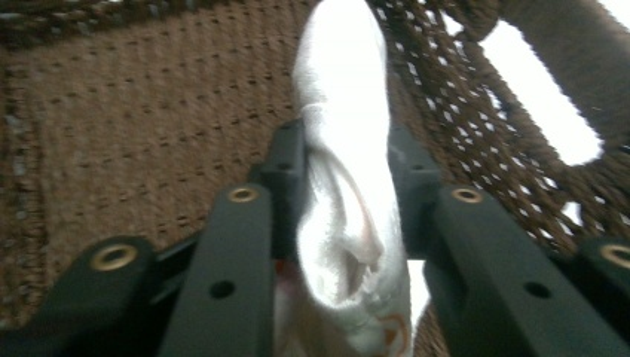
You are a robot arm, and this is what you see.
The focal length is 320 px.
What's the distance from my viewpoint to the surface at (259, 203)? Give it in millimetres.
75 mm

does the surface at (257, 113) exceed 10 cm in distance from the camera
yes

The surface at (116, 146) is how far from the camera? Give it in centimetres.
19 cm

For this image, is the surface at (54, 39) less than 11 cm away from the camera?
no

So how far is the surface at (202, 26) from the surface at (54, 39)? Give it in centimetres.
10 cm

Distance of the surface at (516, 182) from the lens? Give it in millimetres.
171 mm

